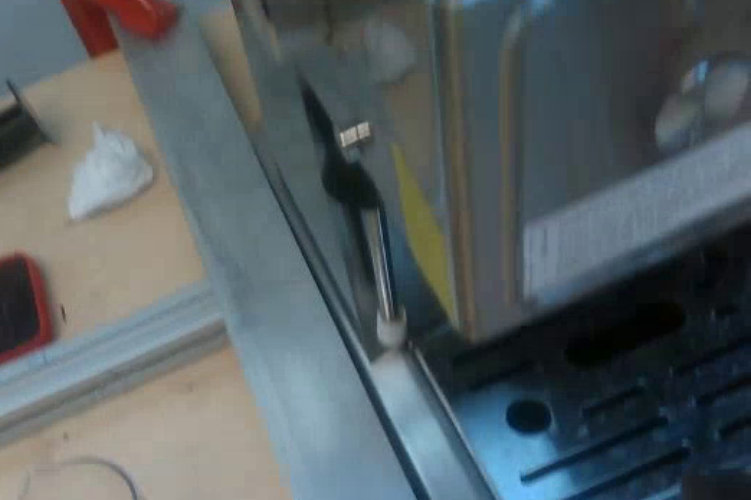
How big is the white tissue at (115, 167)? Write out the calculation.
Actual span: about 5.5 cm
Endpoints: (97, 213), (129, 136)
Span in the image = sqrt((129 - 97)^2 + (213 - 136)^2) = 83 px
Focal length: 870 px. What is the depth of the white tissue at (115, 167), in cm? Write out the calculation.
Distance = focal length * actual span / span in the image = 870 * 5.5 / 83 = 57.7 cm
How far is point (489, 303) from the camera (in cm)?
19.5
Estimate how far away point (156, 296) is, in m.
0.52
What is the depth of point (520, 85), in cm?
14.3
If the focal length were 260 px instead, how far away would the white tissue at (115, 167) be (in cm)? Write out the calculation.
Distance = focal length * actual span / span in the image = 260 * 5.5 / 83 = 17.2 cm
